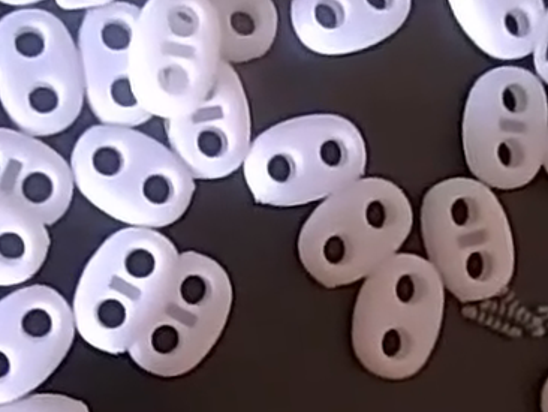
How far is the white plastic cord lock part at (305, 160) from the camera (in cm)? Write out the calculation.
Endpoints: (244, 160), (366, 160)
Physical size ~ 2.2 cm
Apparent size = 366 - 244 = 122 px
Focal length ~ 1070 px
Distance = focal length * physical size / apparent size = 1070 * 2.2 / 122 = 19.3 cm
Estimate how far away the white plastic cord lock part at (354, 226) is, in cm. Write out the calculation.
Endpoints: (306, 271), (403, 191)
Physical size ~ 2.3 cm
Apparent size = sqrt((403 - 306)**2 + (271 - 191)**2) = 126 px
Distance = focal length * physical size / apparent size = 1070 * 2.3 / 126 = 19.5 cm
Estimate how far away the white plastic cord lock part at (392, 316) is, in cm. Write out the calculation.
Endpoints: (399, 253), (399, 380)
Physical size ~ 2.3 cm
Apparent size = 380 - 253 = 127 px
Distance = focal length * physical size / apparent size = 1070 * 2.3 / 127 = 19.4 cm
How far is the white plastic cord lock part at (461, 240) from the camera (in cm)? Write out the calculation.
Endpoints: (466, 178), (466, 302)
Physical size ~ 2.3 cm
Apparent size = 302 - 178 = 124 px
Distance = focal length * physical size / apparent size = 1070 * 2.3 / 124 = 19.8 cm
